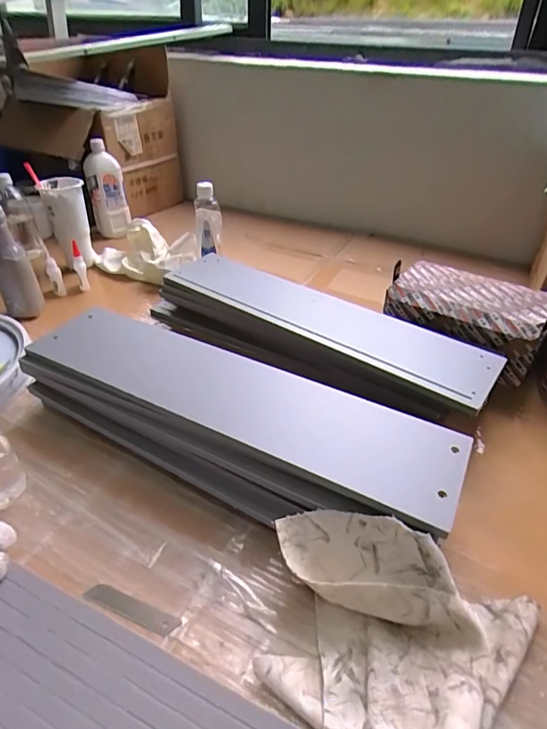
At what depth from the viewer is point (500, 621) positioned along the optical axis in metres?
0.42

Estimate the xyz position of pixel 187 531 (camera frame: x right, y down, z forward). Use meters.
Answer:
(-0.099, 0.191, 0.506)

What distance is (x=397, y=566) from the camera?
1.369 feet

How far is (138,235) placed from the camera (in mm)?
1019

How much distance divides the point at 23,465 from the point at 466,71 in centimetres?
121.8

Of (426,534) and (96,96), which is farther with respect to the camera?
(96,96)

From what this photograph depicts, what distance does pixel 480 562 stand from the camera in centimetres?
47.4

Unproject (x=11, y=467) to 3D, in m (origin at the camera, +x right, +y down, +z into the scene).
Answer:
(-0.331, 0.130, 0.558)

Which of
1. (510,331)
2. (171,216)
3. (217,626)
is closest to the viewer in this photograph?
(217,626)

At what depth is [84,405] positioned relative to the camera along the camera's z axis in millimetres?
585

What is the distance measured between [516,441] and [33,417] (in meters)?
0.69

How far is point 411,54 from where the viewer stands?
111.6cm

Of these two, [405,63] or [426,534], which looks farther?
[405,63]

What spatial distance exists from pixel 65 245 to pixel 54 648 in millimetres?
893

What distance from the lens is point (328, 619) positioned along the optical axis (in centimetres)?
42.6

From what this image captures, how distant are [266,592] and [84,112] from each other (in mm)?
1166

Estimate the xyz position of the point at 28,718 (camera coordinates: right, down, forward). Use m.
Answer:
(-0.145, 0.209, 0.262)

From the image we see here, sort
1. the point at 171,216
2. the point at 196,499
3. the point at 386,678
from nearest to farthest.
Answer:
the point at 386,678
the point at 196,499
the point at 171,216

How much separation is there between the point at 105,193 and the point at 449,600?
112.5 centimetres

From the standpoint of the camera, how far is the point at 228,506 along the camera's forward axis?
0.52 meters

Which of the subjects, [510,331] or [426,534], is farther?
[510,331]

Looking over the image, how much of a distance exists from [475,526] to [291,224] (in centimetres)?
97.3

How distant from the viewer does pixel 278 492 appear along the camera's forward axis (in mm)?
473
